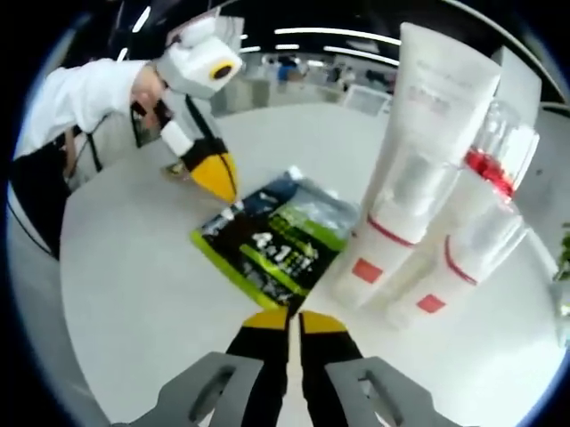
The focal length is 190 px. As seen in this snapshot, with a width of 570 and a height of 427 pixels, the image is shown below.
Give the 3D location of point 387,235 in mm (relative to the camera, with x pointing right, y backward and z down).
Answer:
(40, -77, 6)

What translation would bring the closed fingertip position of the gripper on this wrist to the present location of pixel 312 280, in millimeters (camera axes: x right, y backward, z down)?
(1, -12, -11)

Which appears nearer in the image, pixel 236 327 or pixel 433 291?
pixel 433 291

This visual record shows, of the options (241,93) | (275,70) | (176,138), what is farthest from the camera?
(241,93)

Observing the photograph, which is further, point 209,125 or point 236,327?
point 209,125

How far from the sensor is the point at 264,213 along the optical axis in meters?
0.187

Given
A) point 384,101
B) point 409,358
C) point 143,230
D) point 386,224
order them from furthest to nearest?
point 384,101 > point 143,230 > point 409,358 > point 386,224

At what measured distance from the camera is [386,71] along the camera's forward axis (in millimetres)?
2499

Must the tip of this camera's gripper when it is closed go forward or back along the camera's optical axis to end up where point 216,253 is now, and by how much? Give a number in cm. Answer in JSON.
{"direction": "forward", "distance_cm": 1.9}

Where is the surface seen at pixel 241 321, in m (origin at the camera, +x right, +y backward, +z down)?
(-0.038, -0.114, 0.068)

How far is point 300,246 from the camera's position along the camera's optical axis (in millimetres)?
163

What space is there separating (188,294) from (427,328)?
20.0 cm

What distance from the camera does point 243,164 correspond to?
0.854 feet

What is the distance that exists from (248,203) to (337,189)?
0.116m

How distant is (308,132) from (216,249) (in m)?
0.358

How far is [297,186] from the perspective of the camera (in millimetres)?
230

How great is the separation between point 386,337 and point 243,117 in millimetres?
562

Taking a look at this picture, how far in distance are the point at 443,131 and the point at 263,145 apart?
0.300 metres

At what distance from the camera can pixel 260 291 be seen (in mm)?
130

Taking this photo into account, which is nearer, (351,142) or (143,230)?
(143,230)

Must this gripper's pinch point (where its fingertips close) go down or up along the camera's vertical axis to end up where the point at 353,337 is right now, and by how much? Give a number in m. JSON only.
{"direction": "down", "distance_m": 0.027}

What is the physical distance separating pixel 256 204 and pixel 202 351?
5.86 inches

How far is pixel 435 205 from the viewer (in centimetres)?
6.1

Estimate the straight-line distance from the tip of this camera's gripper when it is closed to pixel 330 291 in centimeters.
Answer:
2.0

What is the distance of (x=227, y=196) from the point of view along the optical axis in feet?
0.577

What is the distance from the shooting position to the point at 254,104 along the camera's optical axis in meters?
2.675

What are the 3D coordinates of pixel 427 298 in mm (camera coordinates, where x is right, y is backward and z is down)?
(74, -83, 44)
